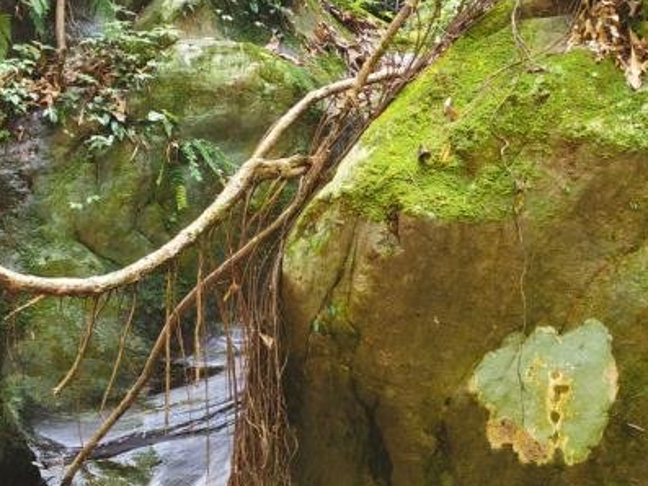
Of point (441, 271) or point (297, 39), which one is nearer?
point (441, 271)

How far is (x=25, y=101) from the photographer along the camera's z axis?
7.24 meters

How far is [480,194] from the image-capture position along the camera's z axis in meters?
3.90

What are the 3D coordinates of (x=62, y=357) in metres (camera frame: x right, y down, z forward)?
(-2.08, 0.91, 6.83)

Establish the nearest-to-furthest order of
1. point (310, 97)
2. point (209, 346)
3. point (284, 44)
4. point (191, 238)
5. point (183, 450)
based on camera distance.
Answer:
point (191, 238), point (310, 97), point (183, 450), point (209, 346), point (284, 44)

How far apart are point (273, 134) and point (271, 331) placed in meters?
0.93

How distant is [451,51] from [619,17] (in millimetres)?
725

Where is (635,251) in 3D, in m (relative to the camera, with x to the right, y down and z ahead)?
(1.24, 0.05, 3.80)

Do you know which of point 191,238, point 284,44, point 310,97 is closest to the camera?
point 191,238

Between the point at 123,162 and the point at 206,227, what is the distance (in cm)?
394

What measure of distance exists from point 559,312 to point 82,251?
447cm

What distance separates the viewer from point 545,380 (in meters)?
3.77

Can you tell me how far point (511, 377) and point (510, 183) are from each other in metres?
0.81

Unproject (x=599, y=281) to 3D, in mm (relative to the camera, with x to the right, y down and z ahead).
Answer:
(1104, 168, 3789)

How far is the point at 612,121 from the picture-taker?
3.90 meters

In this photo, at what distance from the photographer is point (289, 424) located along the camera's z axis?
426 centimetres

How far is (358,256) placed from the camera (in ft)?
13.0

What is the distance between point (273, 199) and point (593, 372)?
1.66 m

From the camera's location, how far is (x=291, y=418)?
14.2ft

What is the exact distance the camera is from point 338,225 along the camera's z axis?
405cm

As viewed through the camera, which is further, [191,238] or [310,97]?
[310,97]

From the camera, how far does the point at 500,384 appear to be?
3.81m

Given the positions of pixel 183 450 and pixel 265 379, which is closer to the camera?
pixel 265 379
